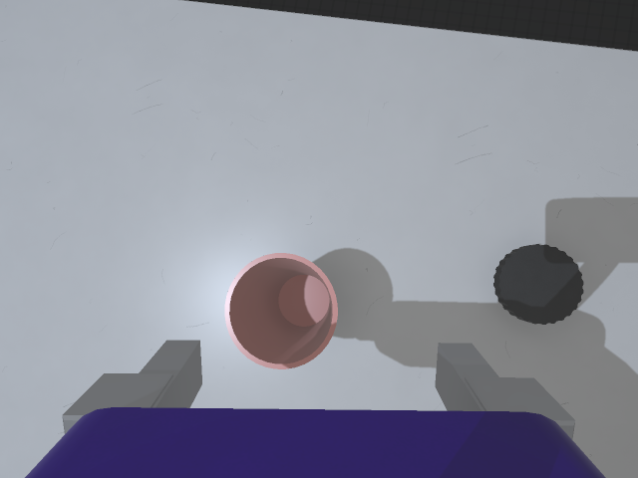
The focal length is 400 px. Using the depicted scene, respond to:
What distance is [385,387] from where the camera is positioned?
31.9 centimetres

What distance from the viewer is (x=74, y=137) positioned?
370 mm

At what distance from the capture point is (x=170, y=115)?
1.185 feet

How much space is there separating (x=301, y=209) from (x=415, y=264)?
0.10 m

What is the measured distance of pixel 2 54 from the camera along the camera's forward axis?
0.39 m

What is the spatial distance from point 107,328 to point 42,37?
0.28 metres

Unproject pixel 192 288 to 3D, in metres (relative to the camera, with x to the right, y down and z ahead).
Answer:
(-0.109, 0.042, 0.345)

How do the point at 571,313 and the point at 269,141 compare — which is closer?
the point at 571,313

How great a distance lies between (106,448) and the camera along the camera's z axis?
91 millimetres

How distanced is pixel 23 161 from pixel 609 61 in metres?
0.52

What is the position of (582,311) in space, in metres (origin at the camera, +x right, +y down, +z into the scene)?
(0.202, 0.055, 0.307)

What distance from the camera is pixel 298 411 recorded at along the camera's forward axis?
0.345 ft

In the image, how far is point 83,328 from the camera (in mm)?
353

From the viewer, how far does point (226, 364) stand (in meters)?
0.34

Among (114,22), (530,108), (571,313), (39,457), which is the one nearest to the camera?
(571,313)

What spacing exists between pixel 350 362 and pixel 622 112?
294 mm

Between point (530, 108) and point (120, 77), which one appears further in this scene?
point (120, 77)
